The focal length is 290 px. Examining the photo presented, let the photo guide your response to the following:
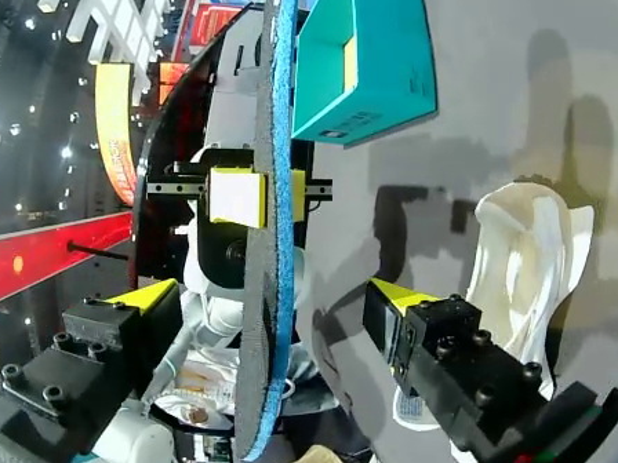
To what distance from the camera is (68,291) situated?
493.1 cm

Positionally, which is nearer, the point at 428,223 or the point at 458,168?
the point at 458,168

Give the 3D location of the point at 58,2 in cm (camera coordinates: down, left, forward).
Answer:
(-394.4, 446.4, 248.6)

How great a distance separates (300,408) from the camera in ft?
4.200

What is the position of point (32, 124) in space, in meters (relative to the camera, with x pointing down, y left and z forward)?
(-1.690, 4.980, 3.236)

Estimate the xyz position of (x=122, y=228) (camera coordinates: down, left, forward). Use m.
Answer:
(0.076, 4.530, 6.131)

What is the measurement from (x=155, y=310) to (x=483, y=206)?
202 millimetres

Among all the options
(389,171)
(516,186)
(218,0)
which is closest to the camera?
(516,186)

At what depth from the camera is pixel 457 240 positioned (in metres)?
0.350

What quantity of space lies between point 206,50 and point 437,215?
2771mm

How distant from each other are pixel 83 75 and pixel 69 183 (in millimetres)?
2376

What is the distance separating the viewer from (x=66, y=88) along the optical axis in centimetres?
377.1

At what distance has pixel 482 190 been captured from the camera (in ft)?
1.012

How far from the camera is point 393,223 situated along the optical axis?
1.644ft

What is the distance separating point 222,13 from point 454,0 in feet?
22.508

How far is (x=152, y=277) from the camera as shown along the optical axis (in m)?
2.565

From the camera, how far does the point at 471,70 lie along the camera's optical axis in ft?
0.990

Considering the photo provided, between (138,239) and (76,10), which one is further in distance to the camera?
(76,10)

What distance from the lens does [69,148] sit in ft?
14.244

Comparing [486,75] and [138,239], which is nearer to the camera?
[486,75]

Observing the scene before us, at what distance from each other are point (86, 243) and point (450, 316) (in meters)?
7.324

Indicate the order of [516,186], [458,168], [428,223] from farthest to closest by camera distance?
1. [428,223]
2. [458,168]
3. [516,186]

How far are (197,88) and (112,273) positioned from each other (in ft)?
17.605
